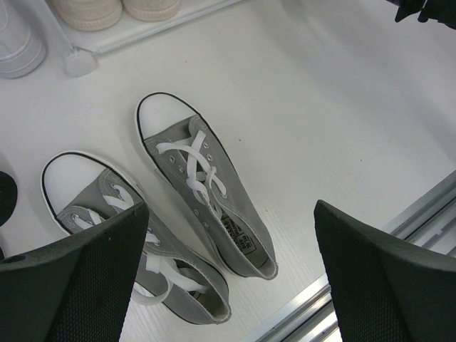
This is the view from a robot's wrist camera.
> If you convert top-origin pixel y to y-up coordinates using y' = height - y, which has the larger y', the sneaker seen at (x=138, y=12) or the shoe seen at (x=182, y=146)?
the sneaker
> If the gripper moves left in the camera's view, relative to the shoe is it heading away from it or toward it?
toward it
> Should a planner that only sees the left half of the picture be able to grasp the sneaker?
yes
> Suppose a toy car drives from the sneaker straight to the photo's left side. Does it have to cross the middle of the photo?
no
